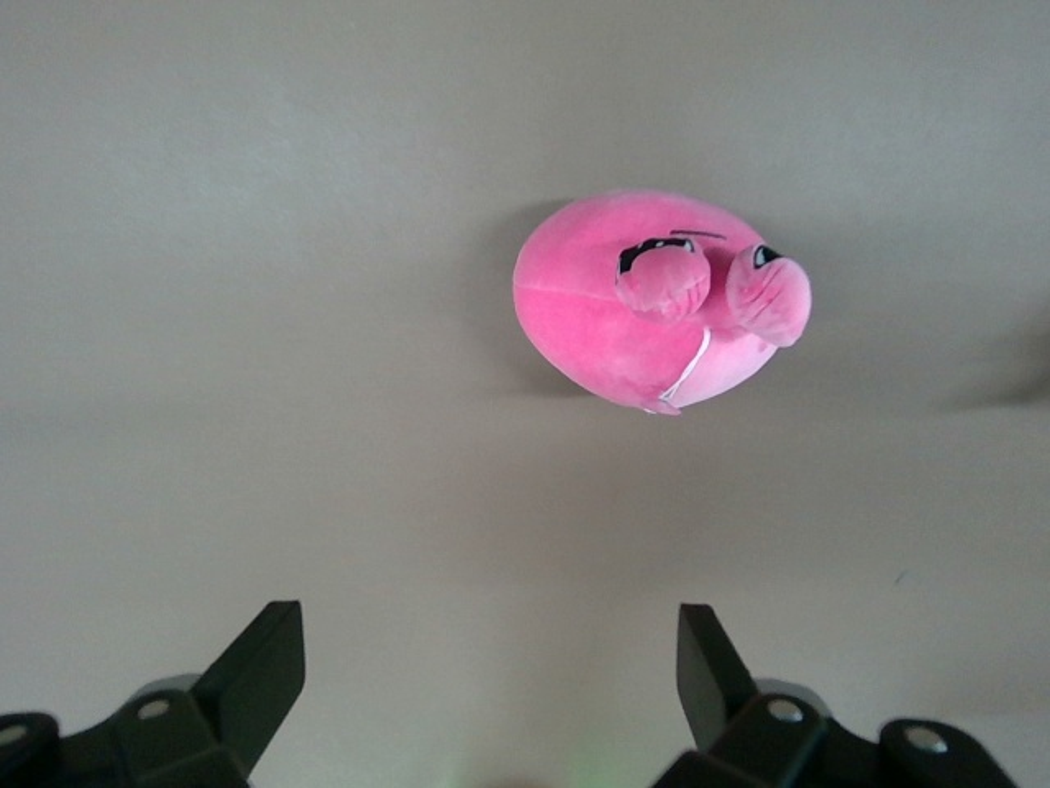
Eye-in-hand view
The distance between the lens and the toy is 0.338 m.
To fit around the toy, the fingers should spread 0.170 m.
